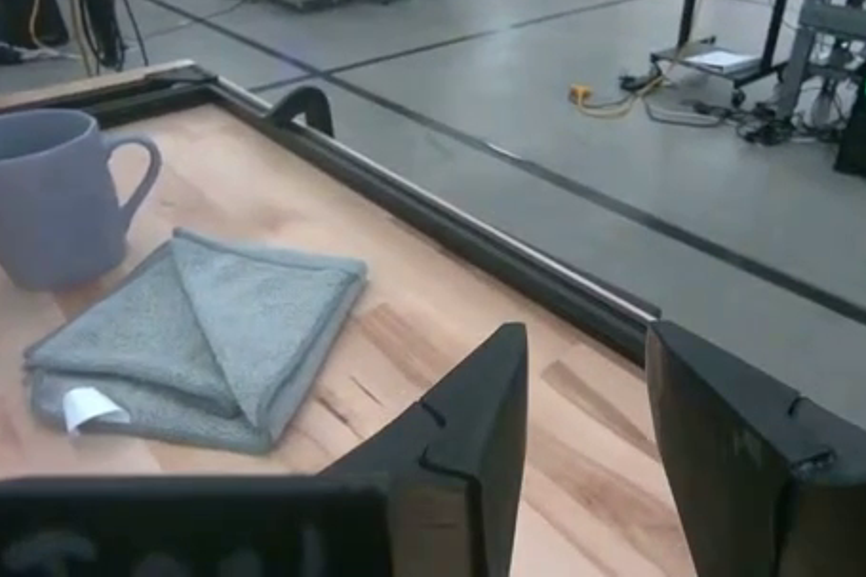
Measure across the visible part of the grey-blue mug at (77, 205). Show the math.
Real span: about 12.1 cm
Endpoints: (10, 113), (119, 262)
Apparent span = sqrt((119 - 10)^2 + (262 - 113)^2) = 185 px
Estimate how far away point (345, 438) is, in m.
0.322
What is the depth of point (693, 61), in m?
3.149
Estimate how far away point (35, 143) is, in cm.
42.6
